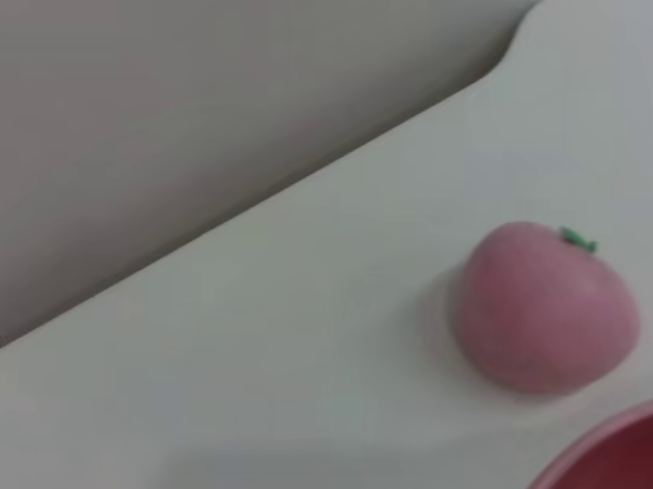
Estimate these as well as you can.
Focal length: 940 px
Not the length, the width: how wide is the small pink peach-like fruit at (545,308)? No need to be exact. Reply in plain English. Measured across, the small pink peach-like fruit at (545,308) comes to 6 cm.
